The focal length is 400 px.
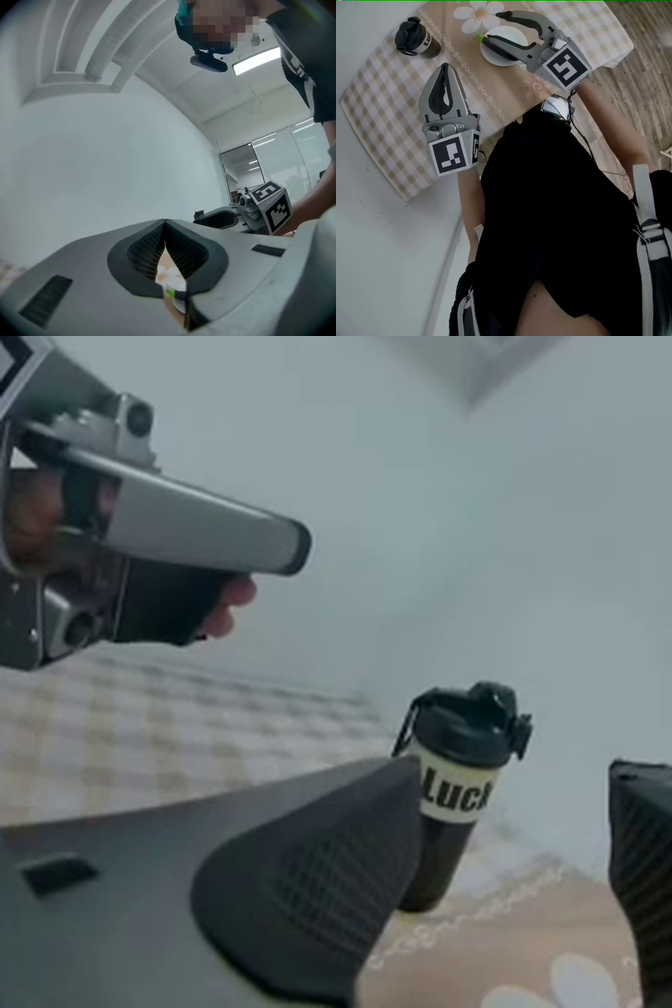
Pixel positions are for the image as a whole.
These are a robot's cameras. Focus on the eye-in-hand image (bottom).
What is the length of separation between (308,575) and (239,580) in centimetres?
60.2

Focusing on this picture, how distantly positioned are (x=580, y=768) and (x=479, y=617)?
29.8cm

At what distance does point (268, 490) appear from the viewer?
0.695 meters

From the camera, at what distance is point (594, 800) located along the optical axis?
17.24 inches

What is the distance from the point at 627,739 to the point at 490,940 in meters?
0.279

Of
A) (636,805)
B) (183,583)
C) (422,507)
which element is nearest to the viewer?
(636,805)

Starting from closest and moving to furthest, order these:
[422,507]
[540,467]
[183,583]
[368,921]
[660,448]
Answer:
[368,921] → [183,583] → [660,448] → [540,467] → [422,507]

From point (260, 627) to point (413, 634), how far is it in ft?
0.943

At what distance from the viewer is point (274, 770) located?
54.0 cm

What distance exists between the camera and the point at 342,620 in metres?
0.843

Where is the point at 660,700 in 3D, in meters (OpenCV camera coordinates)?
(0.368, 0.054, 0.372)

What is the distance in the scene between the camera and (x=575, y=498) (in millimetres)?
491

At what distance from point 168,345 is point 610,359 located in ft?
2.468

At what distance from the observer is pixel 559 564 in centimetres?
51.1

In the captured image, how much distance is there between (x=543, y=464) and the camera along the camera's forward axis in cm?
54.9

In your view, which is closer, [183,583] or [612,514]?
[183,583]

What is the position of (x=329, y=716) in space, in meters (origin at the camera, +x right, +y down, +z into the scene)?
(-0.012, 0.076, 0.746)

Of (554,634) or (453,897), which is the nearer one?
(453,897)

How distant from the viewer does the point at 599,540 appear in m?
0.454

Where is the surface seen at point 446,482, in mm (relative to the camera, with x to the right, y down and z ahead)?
(212, -399, 769)

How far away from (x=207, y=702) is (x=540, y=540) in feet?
1.881

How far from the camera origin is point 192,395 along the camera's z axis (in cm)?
58.5

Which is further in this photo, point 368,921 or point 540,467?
point 540,467
